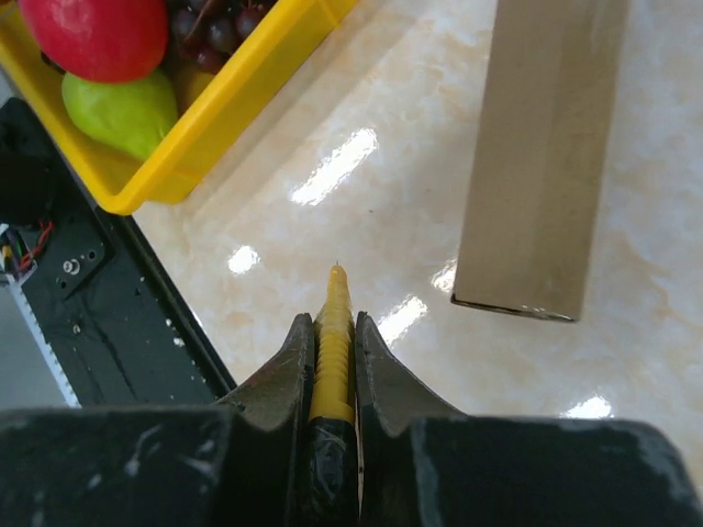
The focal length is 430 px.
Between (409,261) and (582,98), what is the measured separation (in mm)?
142

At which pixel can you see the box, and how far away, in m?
(544, 154), 0.173 m

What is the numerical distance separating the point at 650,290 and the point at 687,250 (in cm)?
2.8

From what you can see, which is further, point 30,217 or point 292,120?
point 30,217

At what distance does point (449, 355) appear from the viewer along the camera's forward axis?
0.273 meters

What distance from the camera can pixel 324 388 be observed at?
0.321ft

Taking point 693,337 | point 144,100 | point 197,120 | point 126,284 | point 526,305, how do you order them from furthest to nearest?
point 126,284 > point 144,100 > point 197,120 > point 693,337 > point 526,305

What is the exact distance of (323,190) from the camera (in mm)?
306

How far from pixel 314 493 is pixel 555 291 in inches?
5.19

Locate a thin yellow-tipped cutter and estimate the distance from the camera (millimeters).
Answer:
[332, 318], 134 millimeters

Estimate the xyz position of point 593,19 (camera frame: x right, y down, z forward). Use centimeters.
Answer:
(9.7, -9.9, 17.0)

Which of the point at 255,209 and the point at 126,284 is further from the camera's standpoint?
the point at 126,284

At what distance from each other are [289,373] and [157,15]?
26.3 centimetres

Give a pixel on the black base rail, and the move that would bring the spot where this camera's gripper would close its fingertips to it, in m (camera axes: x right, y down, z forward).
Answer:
(100,331), offset (-0.207, 0.034, 0.210)

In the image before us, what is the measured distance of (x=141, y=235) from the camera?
0.365 m

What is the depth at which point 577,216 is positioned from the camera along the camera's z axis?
16.8 cm

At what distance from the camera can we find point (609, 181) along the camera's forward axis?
9.77 inches

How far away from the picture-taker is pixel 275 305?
0.314 metres

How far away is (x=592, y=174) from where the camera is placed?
0.549 ft

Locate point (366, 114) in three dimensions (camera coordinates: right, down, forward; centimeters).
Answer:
(1.0, -10.6, 29.9)
